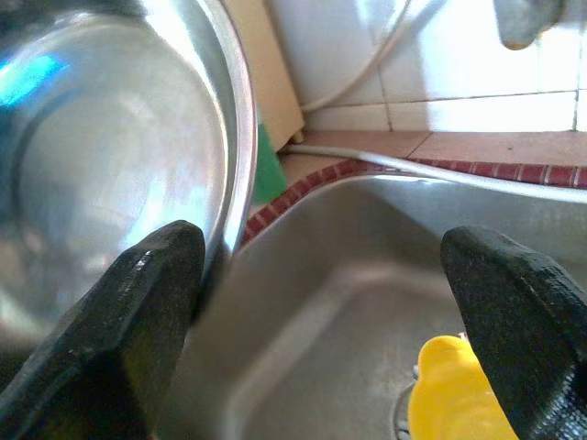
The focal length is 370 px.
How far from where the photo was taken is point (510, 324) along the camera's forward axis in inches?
2.76

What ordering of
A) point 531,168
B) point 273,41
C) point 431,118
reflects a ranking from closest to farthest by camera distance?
point 531,168 < point 431,118 < point 273,41

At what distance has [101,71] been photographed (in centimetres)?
13.9

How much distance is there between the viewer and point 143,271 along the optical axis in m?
0.068

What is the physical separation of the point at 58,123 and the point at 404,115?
37.7 cm

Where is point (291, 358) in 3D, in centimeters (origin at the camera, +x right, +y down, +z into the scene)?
(-0.3, 16.0, 40.6)

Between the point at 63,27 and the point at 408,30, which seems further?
the point at 408,30

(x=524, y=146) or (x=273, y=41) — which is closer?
(x=524, y=146)

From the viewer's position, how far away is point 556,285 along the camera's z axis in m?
0.064

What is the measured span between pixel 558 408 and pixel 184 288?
72 millimetres

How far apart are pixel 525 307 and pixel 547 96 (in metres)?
0.343

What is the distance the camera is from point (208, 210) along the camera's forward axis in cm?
12.1

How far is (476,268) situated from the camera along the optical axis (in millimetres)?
81

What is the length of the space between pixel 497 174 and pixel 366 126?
200 millimetres

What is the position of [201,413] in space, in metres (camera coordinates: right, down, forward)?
(-0.088, 0.189, 0.347)

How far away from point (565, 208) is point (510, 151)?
8.1 cm

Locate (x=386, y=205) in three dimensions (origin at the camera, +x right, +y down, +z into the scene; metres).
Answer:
(0.103, -0.010, 0.406)

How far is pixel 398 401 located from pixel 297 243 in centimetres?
18.7

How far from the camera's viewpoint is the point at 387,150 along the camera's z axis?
1.371 feet

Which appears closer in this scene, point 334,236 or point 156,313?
point 156,313

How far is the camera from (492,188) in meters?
0.310

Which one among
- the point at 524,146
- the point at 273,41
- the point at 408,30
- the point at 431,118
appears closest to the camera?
the point at 524,146

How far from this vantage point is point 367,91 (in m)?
0.450
